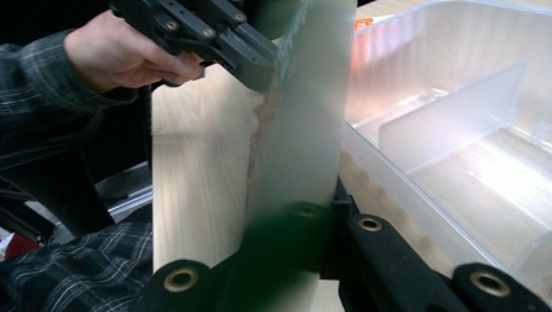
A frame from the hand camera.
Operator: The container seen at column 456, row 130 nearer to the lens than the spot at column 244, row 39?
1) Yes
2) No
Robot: 2
